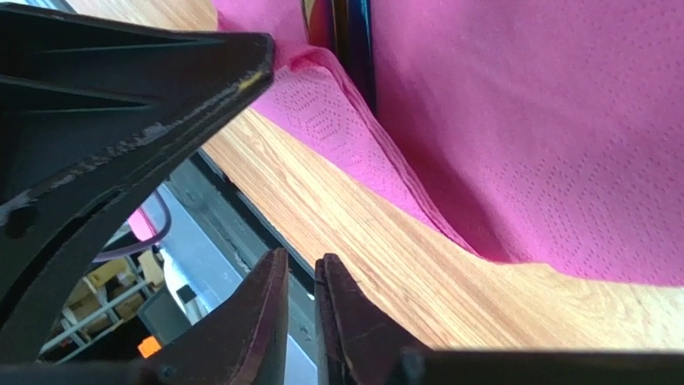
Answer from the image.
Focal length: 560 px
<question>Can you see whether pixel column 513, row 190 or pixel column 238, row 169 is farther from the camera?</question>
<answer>Pixel column 238, row 169.</answer>
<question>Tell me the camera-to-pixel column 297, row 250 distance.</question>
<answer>~355 millimeters.</answer>
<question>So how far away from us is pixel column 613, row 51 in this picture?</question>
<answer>~113 millimeters.</answer>
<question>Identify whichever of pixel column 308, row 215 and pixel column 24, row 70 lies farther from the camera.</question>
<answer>Pixel column 308, row 215.</answer>
